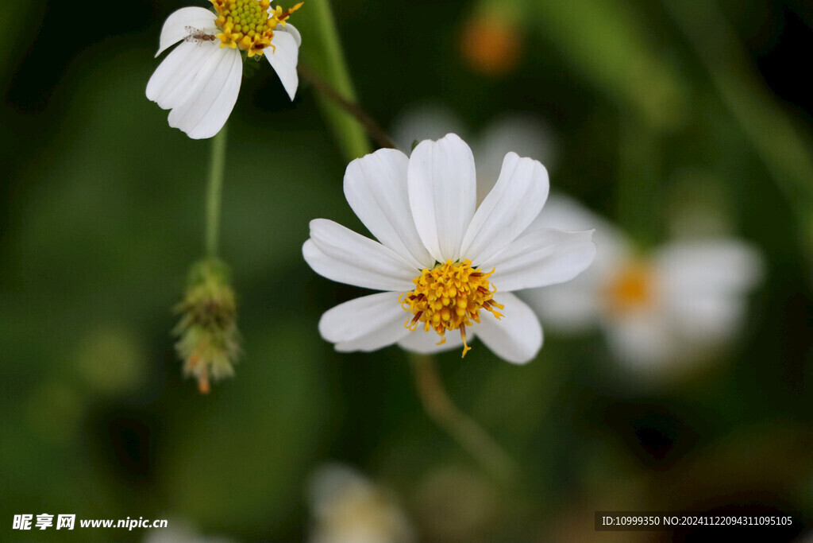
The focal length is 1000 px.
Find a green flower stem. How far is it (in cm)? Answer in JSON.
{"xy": [215, 192], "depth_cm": 10.1}
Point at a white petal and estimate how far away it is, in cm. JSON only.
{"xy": [442, 194], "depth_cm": 9.9}
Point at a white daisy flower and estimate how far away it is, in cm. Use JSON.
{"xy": [441, 253], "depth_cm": 10.5}
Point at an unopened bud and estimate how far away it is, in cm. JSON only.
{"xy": [208, 324], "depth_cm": 10.7}
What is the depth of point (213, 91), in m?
0.10
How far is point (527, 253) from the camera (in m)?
0.10
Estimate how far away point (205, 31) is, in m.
0.10
